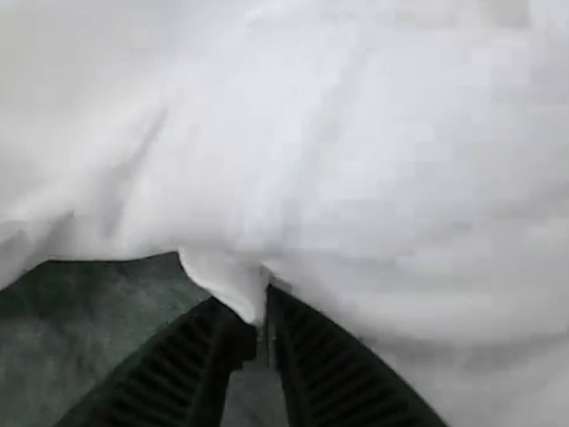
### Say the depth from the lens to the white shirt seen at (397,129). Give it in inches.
Approximately 5.4 inches.

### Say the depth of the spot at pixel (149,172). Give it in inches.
Approximately 5.6 inches.

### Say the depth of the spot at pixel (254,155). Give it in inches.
Approximately 5.5 inches.

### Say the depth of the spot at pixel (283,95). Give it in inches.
Approximately 5.5 inches.

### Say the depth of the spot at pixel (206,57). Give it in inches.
Approximately 5.6 inches.

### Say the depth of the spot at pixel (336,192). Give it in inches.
Approximately 5.4 inches.

